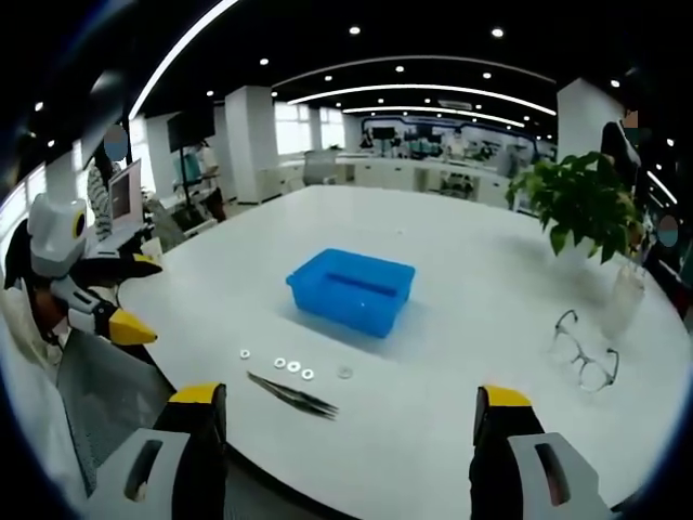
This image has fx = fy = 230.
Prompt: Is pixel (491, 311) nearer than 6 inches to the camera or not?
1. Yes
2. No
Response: 2

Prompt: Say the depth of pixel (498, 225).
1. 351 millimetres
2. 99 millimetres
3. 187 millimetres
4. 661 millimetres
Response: 4

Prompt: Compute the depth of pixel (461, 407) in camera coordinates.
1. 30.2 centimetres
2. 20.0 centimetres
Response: 2

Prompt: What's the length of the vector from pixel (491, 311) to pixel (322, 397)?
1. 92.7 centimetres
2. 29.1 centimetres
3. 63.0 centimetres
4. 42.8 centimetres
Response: 2

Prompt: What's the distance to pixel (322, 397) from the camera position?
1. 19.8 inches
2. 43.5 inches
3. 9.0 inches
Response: 3

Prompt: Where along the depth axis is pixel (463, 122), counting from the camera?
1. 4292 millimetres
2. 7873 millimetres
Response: 1

